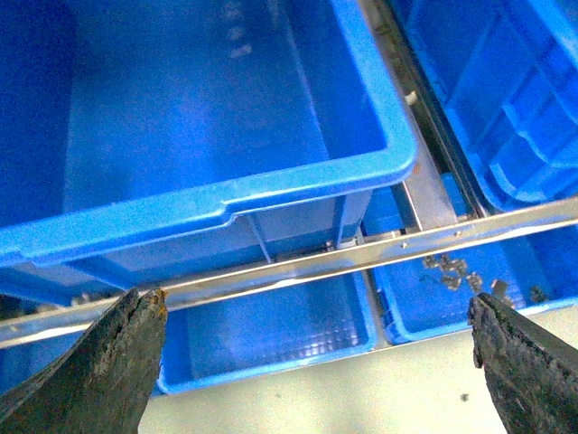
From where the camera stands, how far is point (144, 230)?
0.599 feet

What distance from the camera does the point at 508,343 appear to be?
84 millimetres

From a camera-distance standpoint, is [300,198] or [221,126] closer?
[300,198]

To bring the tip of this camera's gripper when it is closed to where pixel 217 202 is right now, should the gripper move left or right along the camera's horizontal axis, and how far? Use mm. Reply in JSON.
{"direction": "left", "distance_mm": 45}

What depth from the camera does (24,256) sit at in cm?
18.6

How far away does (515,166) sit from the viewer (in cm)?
31.2

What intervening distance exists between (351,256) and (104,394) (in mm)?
274

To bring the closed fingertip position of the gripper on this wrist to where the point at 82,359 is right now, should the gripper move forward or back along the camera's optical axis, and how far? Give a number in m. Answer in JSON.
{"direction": "back", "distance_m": 0.029}

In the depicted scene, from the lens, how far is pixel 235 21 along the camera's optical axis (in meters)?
0.516

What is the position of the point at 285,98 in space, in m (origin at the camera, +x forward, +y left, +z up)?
(0.452, 0.004, 0.155)

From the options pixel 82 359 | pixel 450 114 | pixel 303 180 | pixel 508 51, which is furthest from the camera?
pixel 450 114

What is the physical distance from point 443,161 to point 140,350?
0.334 metres

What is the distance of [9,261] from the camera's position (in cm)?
19.0

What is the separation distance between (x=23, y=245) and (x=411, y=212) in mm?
285

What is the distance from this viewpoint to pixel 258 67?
1.579ft

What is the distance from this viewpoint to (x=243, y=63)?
487 mm

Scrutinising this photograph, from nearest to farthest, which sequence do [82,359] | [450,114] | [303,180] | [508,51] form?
[82,359], [303,180], [508,51], [450,114]

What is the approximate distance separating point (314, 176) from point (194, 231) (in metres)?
0.070

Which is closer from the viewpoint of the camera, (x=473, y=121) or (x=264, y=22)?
(x=473, y=121)

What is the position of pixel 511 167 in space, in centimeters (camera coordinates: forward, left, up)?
(31.6, -19.7, 4.7)

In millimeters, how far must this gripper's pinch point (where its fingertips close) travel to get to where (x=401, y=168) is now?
110

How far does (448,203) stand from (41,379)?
31.0cm

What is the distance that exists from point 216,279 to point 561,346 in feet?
0.947

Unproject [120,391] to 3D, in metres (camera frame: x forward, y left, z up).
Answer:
(0.079, 0.037, -0.038)

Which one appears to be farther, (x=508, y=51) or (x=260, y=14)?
(x=260, y=14)

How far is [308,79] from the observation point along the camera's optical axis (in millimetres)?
432

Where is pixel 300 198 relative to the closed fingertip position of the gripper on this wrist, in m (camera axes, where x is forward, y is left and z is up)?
(0.090, 0.002, 0.035)
